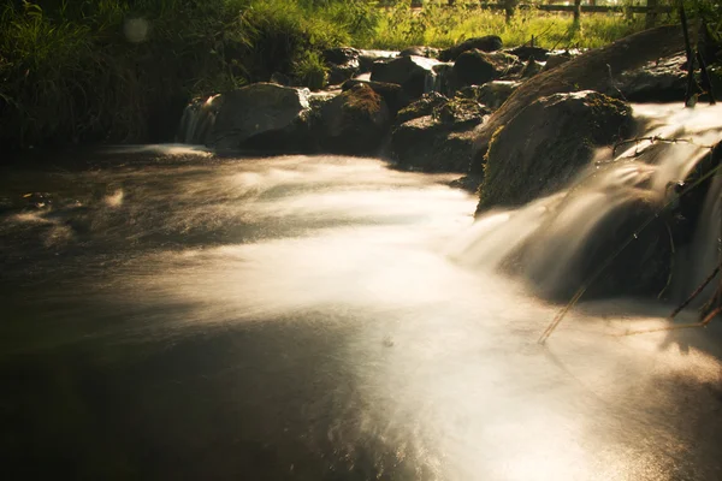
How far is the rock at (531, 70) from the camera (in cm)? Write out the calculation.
Opposite edges: (535, 60), (523, 78)
Physical size ~ 33.1 cm
Size in the image = sqrt((535 - 523)**2 + (78 - 60)**2) = 22 px
Focal length ~ 580 px
Depth = focal length * physical size / size in the image = 580 * 33.1 / 22 = 872.6 cm
